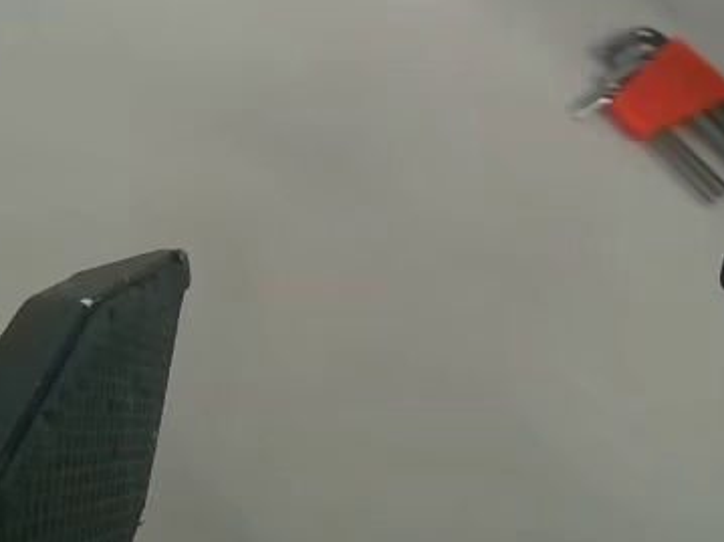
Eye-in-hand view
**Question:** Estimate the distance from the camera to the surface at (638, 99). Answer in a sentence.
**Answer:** It's about 24.2 centimetres away.

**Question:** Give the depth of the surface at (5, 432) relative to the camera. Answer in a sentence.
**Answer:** That's 6.2 centimetres.

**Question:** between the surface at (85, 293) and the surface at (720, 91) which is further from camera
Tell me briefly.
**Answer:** Farther: the surface at (720, 91)

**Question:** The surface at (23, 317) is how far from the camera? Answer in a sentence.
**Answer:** Its depth is about 7.5 centimetres.

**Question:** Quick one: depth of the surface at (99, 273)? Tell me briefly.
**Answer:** 8.8 centimetres, roughly.

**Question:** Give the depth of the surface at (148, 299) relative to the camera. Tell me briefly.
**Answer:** Close to 8.8 centimetres.

